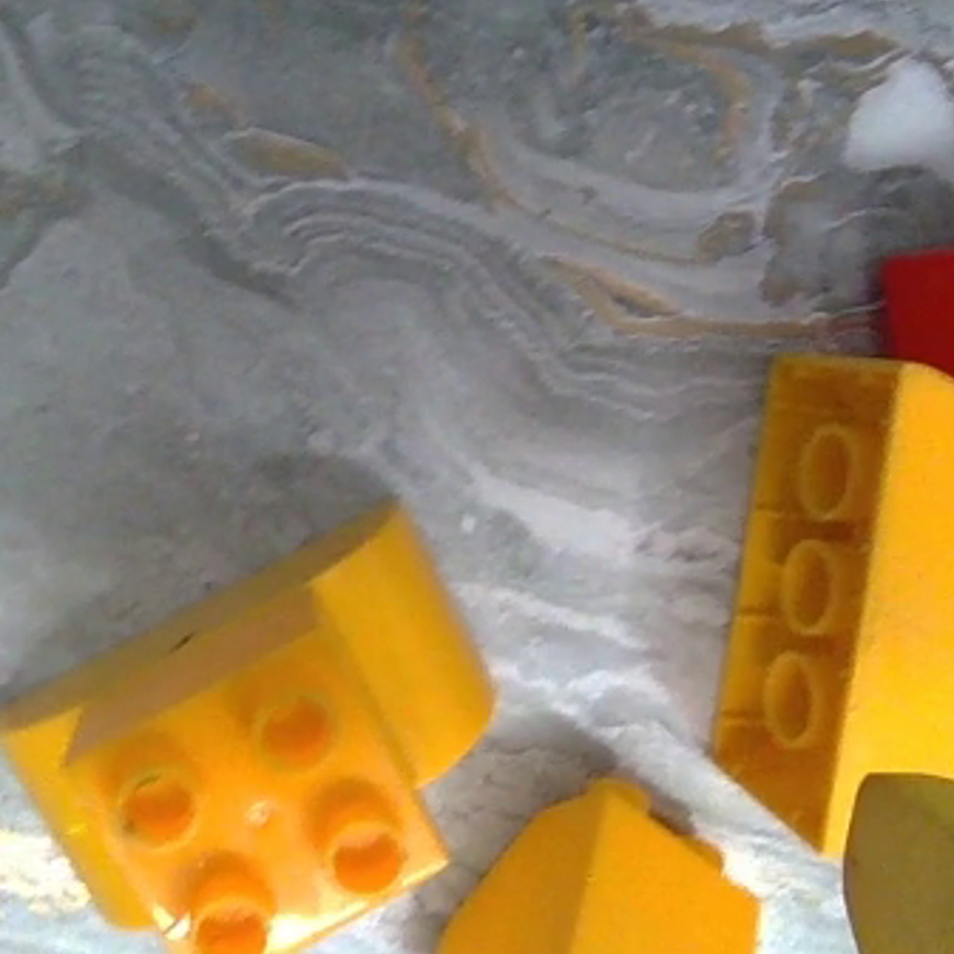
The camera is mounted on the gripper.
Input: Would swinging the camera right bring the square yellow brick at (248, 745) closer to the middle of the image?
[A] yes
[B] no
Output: B
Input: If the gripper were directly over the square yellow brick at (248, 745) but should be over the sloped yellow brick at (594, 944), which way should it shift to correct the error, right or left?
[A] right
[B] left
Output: A
